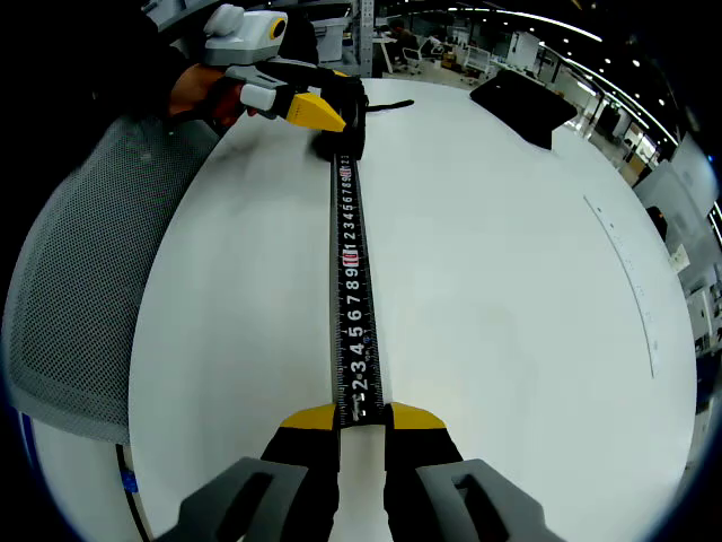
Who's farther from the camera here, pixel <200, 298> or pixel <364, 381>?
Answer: pixel <200, 298>
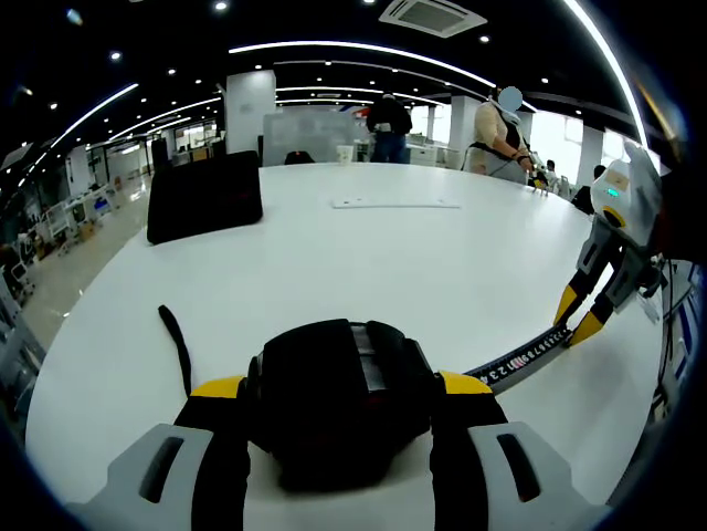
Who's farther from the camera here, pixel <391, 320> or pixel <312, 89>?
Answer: pixel <312, 89>
